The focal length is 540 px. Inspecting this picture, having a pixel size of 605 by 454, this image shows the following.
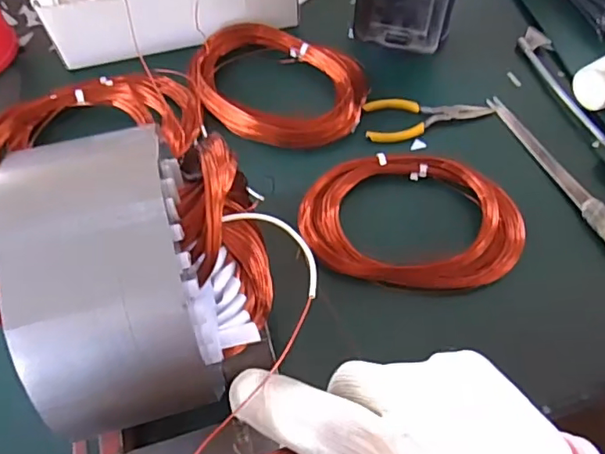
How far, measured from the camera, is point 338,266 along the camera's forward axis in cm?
43.6

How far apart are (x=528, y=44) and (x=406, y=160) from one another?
20.9 centimetres

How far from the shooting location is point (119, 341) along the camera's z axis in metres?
0.234

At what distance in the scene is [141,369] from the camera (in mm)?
239

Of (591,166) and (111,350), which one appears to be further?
(591,166)

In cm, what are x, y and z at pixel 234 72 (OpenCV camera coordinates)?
(-6.7, -15.5, 54.1)

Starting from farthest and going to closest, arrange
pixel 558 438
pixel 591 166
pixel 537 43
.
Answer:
pixel 537 43 → pixel 591 166 → pixel 558 438

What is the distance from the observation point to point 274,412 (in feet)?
0.648

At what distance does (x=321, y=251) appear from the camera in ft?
1.440

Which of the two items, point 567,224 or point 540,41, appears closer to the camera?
point 567,224

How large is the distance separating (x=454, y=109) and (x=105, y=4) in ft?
1.153

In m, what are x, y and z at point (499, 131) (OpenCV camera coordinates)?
(0.185, -0.090, 0.499)

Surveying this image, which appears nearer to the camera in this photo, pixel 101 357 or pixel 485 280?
pixel 101 357

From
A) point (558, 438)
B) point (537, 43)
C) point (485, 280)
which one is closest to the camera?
point (558, 438)

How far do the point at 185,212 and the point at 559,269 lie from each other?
31.8 centimetres

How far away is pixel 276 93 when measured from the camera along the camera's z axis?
0.538 m

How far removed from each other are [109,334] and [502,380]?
171mm

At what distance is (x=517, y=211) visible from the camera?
0.446m

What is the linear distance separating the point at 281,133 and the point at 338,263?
5.61 inches

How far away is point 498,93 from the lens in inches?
21.38

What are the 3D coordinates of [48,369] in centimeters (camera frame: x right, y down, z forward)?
(-10.5, 5.9, 23.2)

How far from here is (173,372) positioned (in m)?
0.244

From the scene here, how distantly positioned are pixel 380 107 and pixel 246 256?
233 mm
